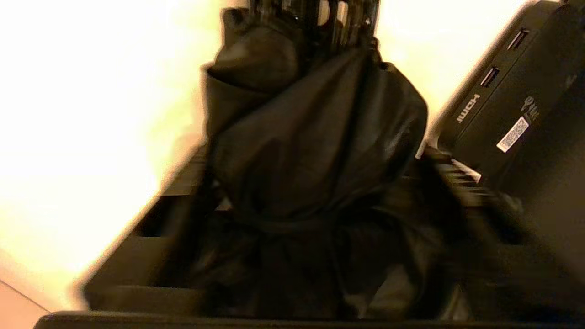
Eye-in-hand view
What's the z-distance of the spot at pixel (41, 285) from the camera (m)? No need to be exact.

Looks like 0.29 meters.

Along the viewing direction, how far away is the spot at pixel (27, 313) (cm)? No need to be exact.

That's 29 centimeters.

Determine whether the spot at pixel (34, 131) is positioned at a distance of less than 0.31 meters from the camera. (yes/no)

yes

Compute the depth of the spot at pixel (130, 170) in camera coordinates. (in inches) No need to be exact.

Somewhere near 9 inches.

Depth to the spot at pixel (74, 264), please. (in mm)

Somewhere near 290 millimeters.

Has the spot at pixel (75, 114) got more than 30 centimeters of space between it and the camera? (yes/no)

no

